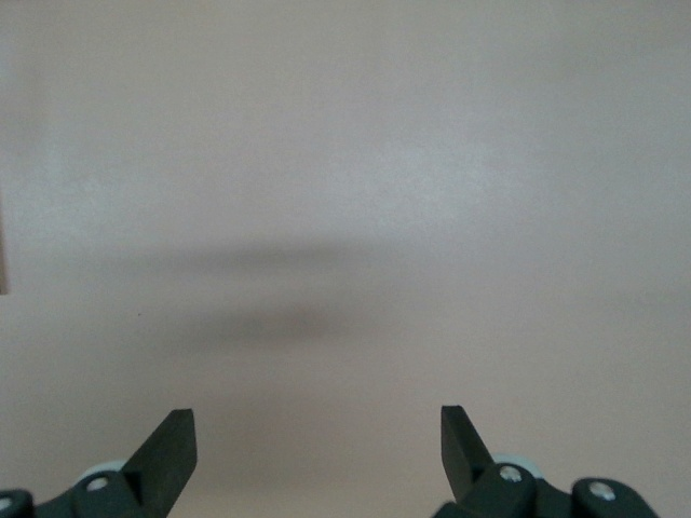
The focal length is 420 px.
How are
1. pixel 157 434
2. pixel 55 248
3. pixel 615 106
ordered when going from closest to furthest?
pixel 157 434
pixel 615 106
pixel 55 248

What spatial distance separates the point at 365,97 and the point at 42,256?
472 millimetres

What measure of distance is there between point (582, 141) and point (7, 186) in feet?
2.43

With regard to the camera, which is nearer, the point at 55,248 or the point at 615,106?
the point at 615,106

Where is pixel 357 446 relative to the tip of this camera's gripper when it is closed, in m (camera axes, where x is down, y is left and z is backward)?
(0.192, -0.024, -0.400)

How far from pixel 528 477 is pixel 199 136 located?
1.737ft

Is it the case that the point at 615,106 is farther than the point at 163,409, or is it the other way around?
the point at 163,409

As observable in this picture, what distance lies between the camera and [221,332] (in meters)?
0.55

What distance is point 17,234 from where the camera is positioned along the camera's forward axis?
548 millimetres

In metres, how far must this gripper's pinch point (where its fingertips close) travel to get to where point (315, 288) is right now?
0.38

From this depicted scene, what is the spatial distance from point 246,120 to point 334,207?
15.5cm

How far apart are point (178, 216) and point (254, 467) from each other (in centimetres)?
35.5

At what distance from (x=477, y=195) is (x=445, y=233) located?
0.06 metres

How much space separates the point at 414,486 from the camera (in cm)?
56.7

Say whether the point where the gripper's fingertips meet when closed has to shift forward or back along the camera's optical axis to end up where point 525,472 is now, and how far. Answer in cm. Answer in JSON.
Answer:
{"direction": "back", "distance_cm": 6.1}

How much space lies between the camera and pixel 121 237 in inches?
21.44

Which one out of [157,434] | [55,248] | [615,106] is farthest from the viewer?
[55,248]

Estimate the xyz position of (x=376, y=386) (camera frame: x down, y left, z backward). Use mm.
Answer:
(168, -37, -555)

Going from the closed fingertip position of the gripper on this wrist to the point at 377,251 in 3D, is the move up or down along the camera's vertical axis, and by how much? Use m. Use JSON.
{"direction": "up", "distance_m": 0.071}

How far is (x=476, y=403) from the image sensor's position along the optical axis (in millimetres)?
554

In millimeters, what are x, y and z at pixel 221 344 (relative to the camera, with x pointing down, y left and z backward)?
(112, 168, -555)

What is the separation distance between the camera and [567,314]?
53.9 cm

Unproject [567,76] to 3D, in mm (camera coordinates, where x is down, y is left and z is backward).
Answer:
(-227, -269, -507)

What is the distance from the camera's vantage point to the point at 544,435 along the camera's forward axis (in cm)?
55.6

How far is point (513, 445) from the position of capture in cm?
55.8

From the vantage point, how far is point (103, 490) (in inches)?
3.96

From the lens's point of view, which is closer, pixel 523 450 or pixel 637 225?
pixel 637 225
